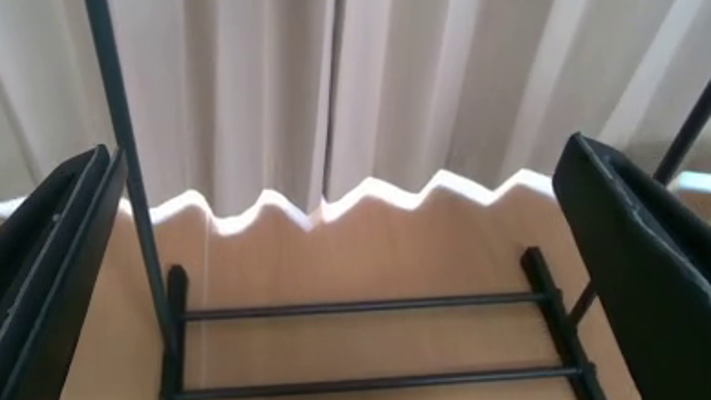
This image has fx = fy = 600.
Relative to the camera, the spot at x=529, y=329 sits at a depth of 1.217m.
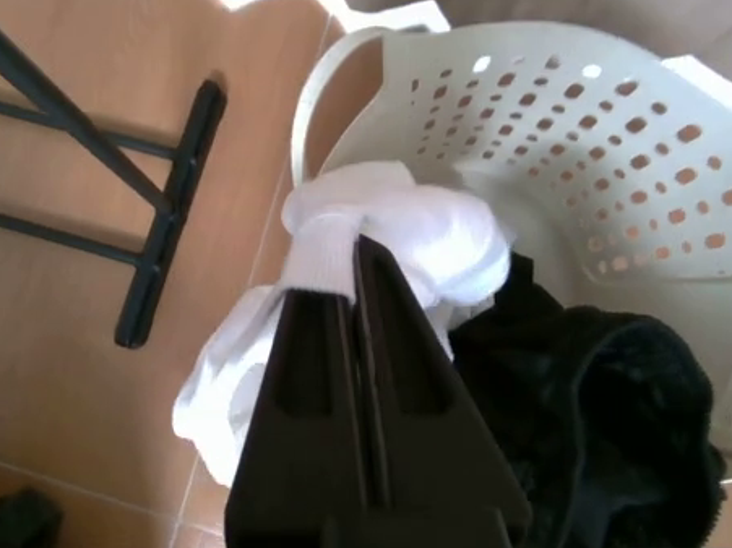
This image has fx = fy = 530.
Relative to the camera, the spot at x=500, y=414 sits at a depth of 0.427m.
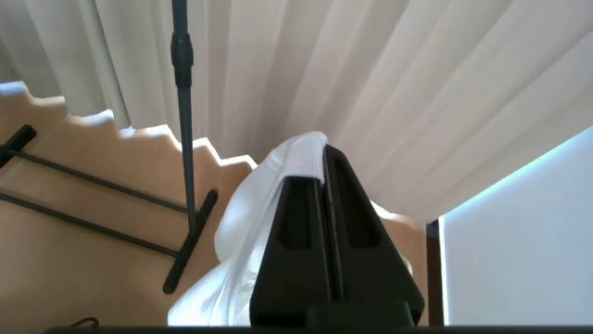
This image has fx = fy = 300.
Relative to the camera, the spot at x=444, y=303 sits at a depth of 1.134m.
